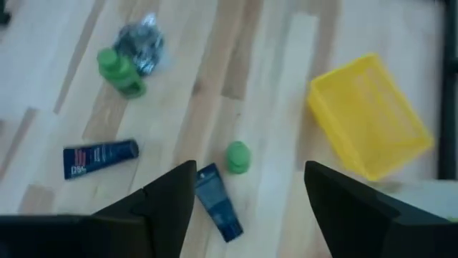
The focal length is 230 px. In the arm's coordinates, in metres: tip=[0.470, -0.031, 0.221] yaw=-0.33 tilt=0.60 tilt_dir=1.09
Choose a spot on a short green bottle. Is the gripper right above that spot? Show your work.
Short green bottle: at (117, 68)
Spot straight below the gripper: (221, 181)
Offset right in the image ~ -0.128 m
Offset up in the image ~ 0.125 m
Image right, in the arm's axes = (cos(yaw), sin(yaw)) = (cos(-0.33), sin(-0.33)) = (0.946, -0.324)
Image up, in the arm's axes = (-sin(yaw), cos(yaw)) = (0.324, 0.946)
Move = offset right * image right + offset up * image up = -0.128 * (0.946, -0.324) + 0.125 * (0.324, 0.946) = (-0.081, 0.160) m
Target = tip + move = (0.470, -0.031) + (-0.081, 0.160) = (0.389, 0.129) m
Length of the move = sqrt((-0.081)**2 + 0.160**2) = 0.179 m
Lined up (within 0.02 m)? 0.179 >= 0.02, so no
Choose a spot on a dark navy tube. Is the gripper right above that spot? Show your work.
Dark navy tube: at (210, 190)
Spot straight below the gripper: (221, 181)
Offset right in the image ~ -0.014 m
Offset up in the image ~ -0.013 m
Image right, in the arm's axes = (cos(yaw), sin(yaw)) = (cos(-0.33), sin(-0.33)) = (0.946, -0.324)
Image up, in the arm's axes = (-sin(yaw), cos(yaw)) = (0.324, 0.946)
Move = offset right * image right + offset up * image up = -0.014 * (0.946, -0.324) + (-0.013) * (0.324, 0.946) = (-0.017, -0.008) m
Target = tip + move = (0.470, -0.031) + (-0.017, -0.008) = (0.453, -0.039) m
Length of the move = sqrt((-0.017)**2 + (-0.008)**2) = 0.019 m
Lined up (within 0.02 m)? 0.019 < 0.02, so yes
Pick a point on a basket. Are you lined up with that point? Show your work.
Basket: at (377, 133)
Spot straight below the gripper: (221, 181)
Offset right in the image ~ 0.248 m
Offset up in the image ~ 0.073 m
Image right, in the arm's axes = (cos(yaw), sin(yaw)) = (cos(-0.33), sin(-0.33)) = (0.946, -0.324)
Image up, in the arm's axes = (-sin(yaw), cos(yaw)) = (0.324, 0.946)
Move = offset right * image right + offset up * image up = 0.248 * (0.946, -0.324) + 0.073 * (0.324, 0.946) = (0.258, -0.011) m
Target = tip + move = (0.470, -0.031) + (0.258, -0.011) = (0.728, -0.042) m
Length of the move = sqrt(0.258**2 + (-0.011)**2) = 0.258 m
Lined up (within 0.02 m)? 0.258 >= 0.02, so no
